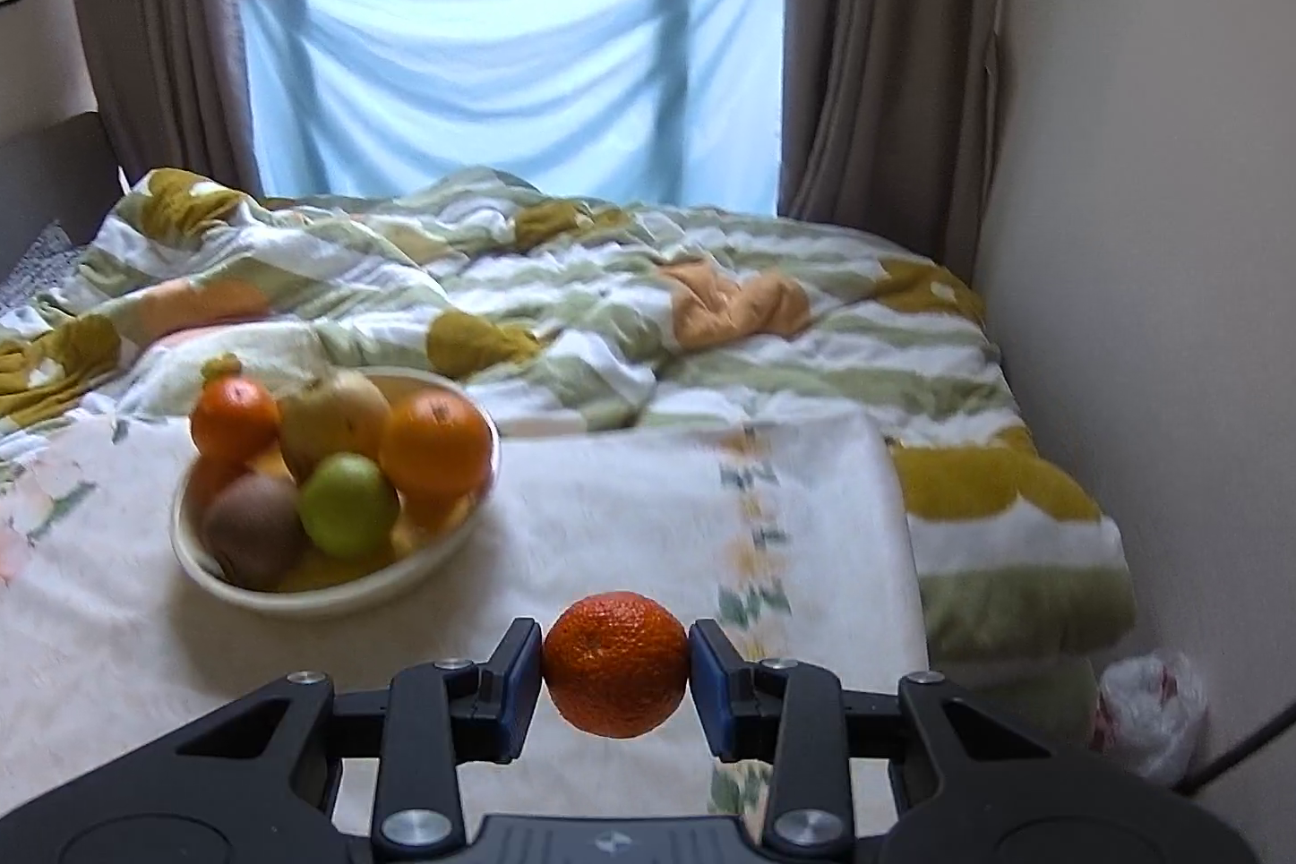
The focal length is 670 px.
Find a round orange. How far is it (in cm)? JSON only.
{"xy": [617, 666], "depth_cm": 12.6}
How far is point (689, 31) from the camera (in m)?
1.216
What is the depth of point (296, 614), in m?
0.297
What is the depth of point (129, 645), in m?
0.290
